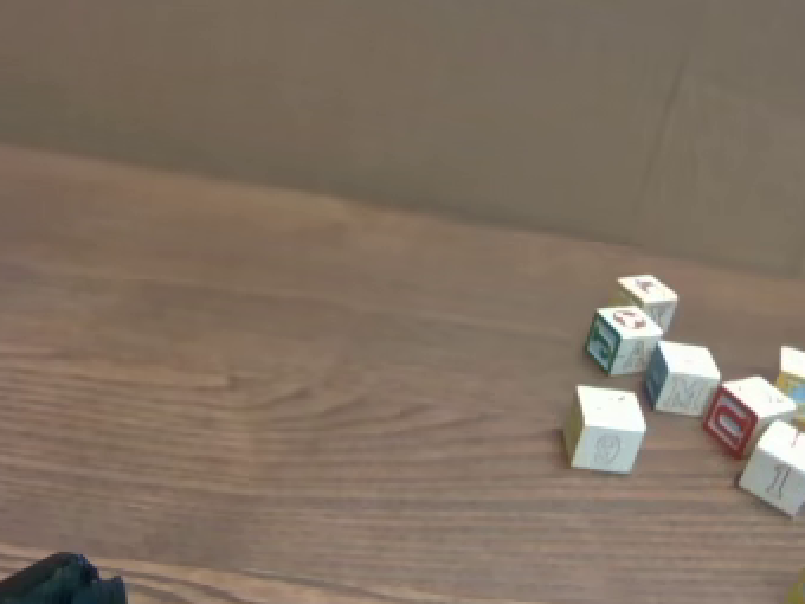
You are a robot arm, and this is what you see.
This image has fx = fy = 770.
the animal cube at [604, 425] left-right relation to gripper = right
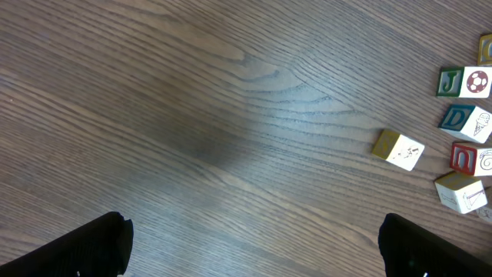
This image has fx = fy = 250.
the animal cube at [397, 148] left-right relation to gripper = right
